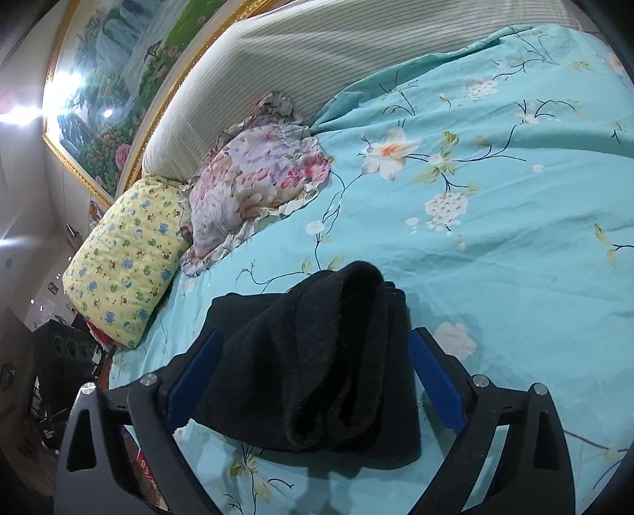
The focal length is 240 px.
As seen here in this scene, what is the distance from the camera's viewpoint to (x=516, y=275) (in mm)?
124

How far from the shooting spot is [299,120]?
1.547 ft

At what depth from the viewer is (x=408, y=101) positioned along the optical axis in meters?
0.335

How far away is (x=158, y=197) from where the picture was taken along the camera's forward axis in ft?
2.099

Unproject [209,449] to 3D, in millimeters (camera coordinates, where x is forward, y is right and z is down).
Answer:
(211, -129, 229)

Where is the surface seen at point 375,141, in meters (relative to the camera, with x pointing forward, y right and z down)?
(0.347, 0.097, -0.191)

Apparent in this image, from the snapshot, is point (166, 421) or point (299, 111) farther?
point (299, 111)

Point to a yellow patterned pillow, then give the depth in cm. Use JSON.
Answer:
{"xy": [127, 254], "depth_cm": 55.3}

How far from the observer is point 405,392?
12.2cm

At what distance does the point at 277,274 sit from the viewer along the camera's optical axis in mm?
344

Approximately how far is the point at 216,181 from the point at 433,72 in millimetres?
531

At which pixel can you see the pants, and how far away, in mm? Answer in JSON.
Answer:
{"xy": [329, 357], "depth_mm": 111}

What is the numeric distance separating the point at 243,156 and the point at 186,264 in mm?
331

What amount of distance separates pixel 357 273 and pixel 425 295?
0.073m

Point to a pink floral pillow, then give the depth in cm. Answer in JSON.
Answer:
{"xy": [254, 178], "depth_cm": 46.2}

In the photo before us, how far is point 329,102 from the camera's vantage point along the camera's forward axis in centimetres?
43.4

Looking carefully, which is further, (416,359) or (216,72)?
(216,72)

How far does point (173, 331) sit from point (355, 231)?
459 millimetres

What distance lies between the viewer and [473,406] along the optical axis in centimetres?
5.7

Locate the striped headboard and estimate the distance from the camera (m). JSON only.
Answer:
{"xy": [297, 52], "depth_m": 0.359}

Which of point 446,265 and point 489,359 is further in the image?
point 446,265
